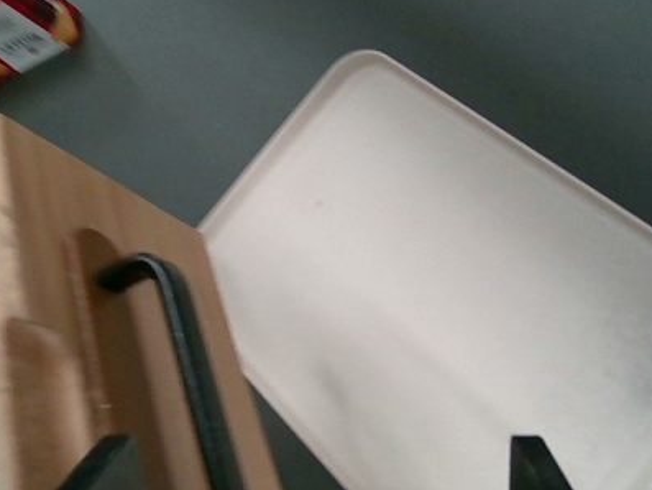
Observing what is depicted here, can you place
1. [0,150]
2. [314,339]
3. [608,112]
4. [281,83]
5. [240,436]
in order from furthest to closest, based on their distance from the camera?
[281,83] > [314,339] > [608,112] > [240,436] > [0,150]

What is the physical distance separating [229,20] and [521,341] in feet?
1.328

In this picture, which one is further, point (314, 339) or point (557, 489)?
point (314, 339)

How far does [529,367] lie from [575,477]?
7.3 centimetres

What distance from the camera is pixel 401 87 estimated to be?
20.21 inches

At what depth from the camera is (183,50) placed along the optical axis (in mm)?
623

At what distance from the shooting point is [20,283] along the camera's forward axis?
0.664 ft

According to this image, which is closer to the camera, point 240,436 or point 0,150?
point 0,150

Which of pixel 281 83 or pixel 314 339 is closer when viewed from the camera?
pixel 314 339

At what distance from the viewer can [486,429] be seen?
422 mm

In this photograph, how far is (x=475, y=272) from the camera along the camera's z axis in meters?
0.451

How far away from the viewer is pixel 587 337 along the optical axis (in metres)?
0.409

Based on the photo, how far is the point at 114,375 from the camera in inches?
8.42

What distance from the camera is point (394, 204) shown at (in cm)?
49.0

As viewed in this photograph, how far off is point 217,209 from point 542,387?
0.989 feet

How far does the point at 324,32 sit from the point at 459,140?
169mm

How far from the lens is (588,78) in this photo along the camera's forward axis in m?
0.450

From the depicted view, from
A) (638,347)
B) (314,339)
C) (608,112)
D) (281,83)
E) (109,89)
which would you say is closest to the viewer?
(638,347)

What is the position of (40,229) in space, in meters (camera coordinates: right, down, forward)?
(-0.100, -0.006, 0.226)

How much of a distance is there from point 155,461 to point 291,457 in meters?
0.282

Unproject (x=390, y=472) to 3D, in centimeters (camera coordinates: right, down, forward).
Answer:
(4.5, 15.9, 44.2)

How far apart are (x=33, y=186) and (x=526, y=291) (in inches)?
12.58

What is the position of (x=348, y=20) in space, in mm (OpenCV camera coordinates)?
(20, -197, 550)
